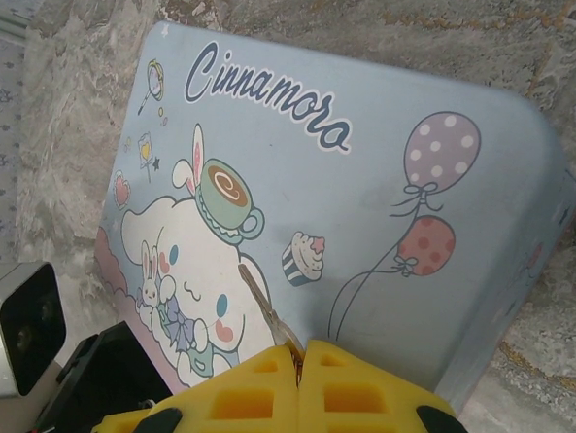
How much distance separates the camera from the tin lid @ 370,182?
92 mm.
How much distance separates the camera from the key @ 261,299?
111 mm.
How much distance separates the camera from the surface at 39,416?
167 mm.
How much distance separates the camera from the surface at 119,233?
179 mm.
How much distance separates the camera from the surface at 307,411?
62 mm.
